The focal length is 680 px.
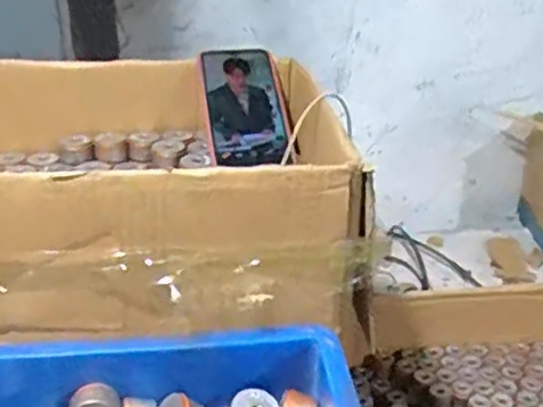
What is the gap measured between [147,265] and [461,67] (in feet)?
3.212

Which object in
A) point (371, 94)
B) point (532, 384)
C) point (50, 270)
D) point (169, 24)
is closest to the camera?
point (50, 270)

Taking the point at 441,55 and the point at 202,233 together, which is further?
the point at 441,55

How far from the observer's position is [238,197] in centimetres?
45.6

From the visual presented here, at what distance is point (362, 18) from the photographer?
3.887 feet

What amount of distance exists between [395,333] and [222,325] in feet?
1.218

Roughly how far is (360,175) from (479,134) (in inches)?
37.51

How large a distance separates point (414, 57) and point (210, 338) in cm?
91.2

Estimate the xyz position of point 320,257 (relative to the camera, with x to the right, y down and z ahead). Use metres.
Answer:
(0.034, 0.038, 0.475)

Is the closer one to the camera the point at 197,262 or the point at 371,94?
the point at 197,262

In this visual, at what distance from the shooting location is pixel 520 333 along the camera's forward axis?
31.39 inches

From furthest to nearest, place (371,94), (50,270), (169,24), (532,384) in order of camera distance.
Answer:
(371,94) → (169,24) → (532,384) → (50,270)

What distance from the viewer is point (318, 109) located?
597 mm

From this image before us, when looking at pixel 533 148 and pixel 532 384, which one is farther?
pixel 533 148

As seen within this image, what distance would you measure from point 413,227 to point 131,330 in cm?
100.6

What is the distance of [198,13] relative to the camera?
1.125m

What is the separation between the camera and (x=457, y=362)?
0.747 meters

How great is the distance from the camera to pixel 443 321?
792 mm

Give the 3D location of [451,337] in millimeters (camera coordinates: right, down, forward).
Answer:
(210, 156, 794)

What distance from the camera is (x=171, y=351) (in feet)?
1.566

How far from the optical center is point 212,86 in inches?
26.14

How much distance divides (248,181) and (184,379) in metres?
0.159

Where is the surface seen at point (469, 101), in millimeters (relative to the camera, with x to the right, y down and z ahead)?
(381, -196, 1309)
